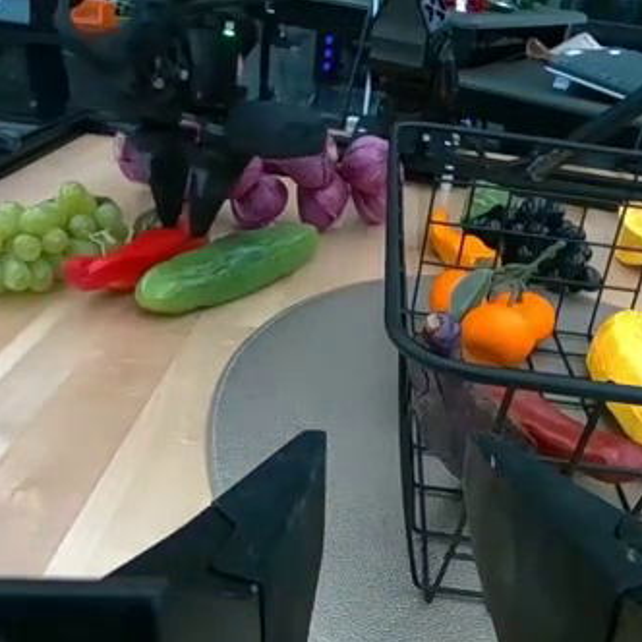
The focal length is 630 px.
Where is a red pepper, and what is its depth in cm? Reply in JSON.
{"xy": [111, 271], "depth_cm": 42.0}
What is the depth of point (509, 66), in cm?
103.1
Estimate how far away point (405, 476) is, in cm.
30.0
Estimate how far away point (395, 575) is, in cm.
26.7
